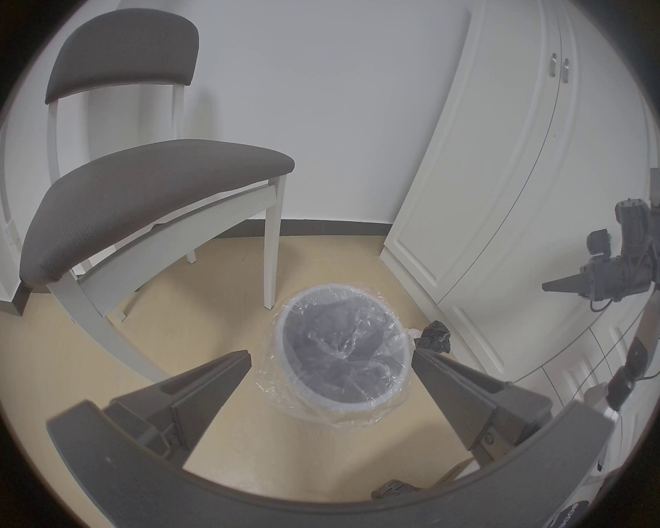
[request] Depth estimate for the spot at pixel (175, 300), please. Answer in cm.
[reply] 44.8 cm from the camera.
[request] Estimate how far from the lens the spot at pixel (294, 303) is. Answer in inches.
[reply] I'd say 11.6 in.
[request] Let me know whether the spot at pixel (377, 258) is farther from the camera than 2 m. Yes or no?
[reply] no
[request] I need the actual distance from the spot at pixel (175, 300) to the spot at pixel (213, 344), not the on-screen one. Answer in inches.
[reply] Close to 8.4 in.
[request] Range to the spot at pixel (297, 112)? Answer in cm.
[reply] 51.9 cm or so.
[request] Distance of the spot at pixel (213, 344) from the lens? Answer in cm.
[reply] I'd say 40.2 cm.
